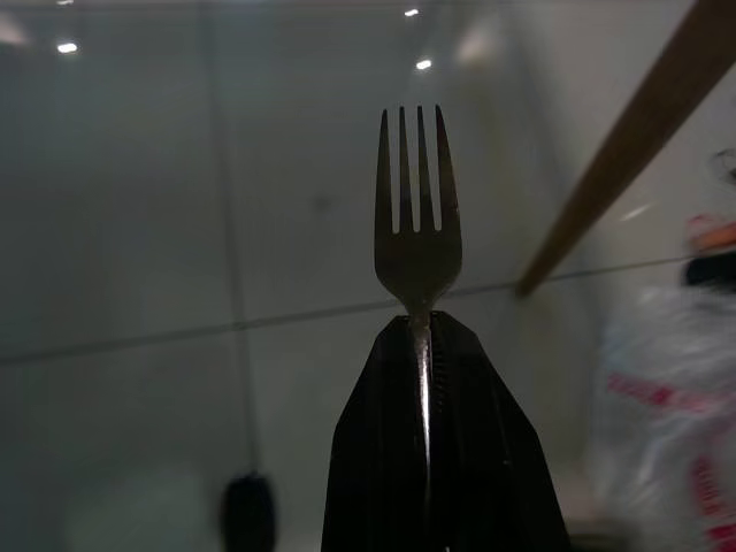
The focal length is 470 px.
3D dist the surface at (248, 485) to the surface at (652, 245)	76 cm.
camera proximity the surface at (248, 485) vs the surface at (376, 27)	The surface at (248, 485).
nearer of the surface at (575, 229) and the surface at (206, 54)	The surface at (575, 229).
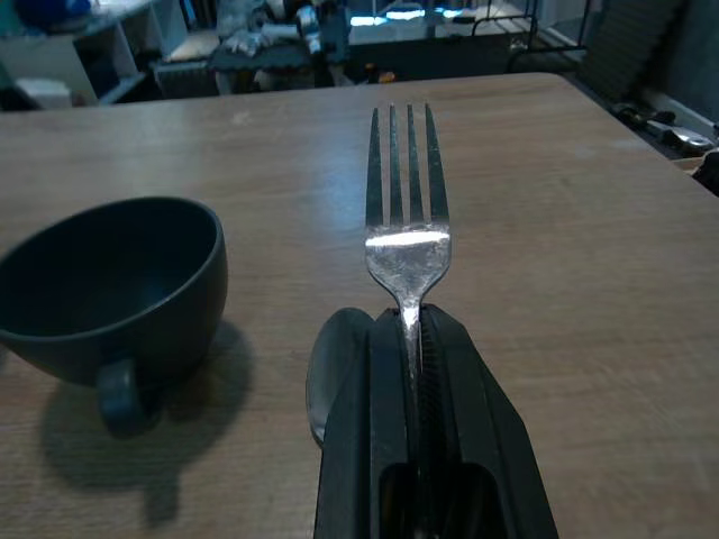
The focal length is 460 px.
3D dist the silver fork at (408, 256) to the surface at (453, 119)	39 cm.
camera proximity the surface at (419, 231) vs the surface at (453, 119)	The surface at (419, 231).
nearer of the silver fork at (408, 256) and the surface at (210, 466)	The silver fork at (408, 256).
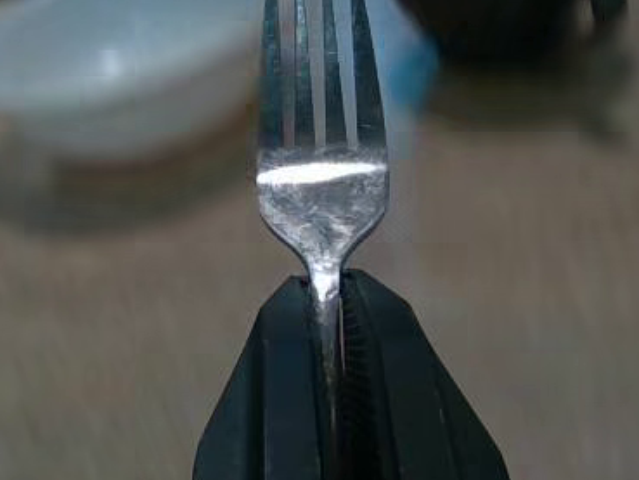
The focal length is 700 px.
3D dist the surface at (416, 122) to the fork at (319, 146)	11 cm.
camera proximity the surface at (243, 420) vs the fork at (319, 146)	The surface at (243, 420).
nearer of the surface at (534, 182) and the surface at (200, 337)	The surface at (200, 337).
